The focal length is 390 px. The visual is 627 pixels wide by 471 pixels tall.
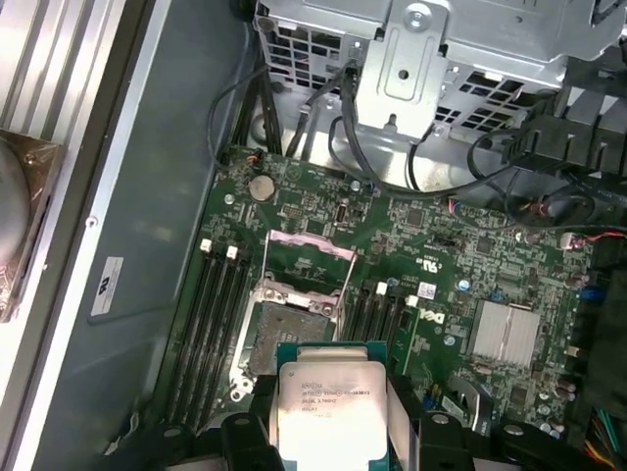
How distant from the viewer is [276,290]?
0.974 feet

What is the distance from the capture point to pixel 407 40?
0.232 metres

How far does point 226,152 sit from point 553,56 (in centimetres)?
22.8

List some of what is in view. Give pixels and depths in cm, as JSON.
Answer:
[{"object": "held cpu", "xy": [332, 401], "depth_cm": 15.4}, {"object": "cpu cover", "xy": [312, 241], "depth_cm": 30.5}]

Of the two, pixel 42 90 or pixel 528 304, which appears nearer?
pixel 528 304

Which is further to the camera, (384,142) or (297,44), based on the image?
(384,142)

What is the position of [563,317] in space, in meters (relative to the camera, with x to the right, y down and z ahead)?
(0.197, 0.060, 0.300)

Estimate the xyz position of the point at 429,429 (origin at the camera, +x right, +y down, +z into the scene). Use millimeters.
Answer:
(32, 51, 104)

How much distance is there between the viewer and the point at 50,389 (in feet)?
0.510

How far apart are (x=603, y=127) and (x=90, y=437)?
14.16 inches

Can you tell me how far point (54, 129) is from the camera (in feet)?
1.120

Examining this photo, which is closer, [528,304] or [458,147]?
[528,304]

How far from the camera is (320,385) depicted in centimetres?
15.5

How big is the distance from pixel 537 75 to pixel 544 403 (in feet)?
0.779

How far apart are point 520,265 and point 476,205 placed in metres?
0.058

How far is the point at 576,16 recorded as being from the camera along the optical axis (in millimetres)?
213

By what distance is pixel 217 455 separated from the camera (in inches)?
3.89

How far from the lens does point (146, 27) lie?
0.164 m
